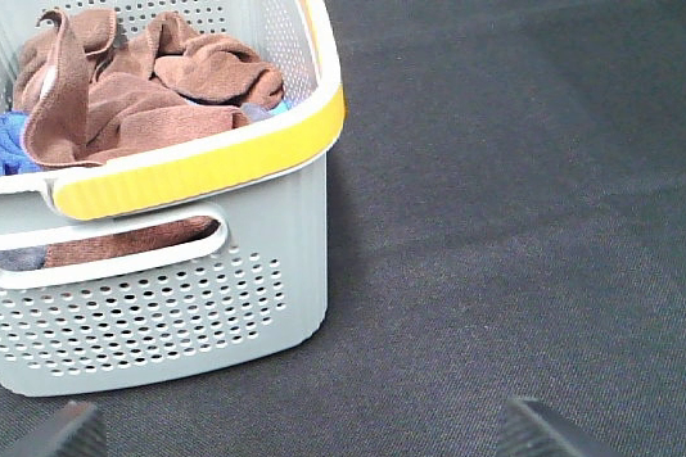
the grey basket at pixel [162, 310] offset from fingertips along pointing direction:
0.235 metres
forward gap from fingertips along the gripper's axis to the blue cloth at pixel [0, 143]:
0.390 metres
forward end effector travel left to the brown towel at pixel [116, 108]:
0.399 metres
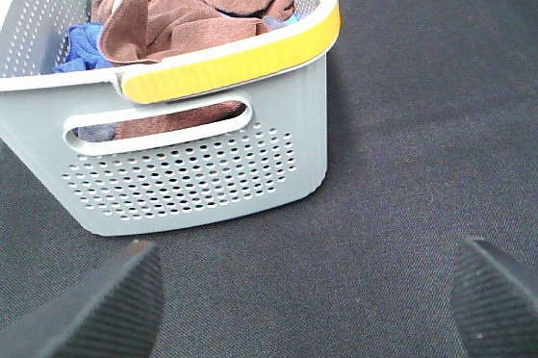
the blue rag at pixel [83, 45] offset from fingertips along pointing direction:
0.390 metres
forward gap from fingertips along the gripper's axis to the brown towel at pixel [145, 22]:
0.328 metres
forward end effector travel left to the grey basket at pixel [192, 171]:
0.232 metres
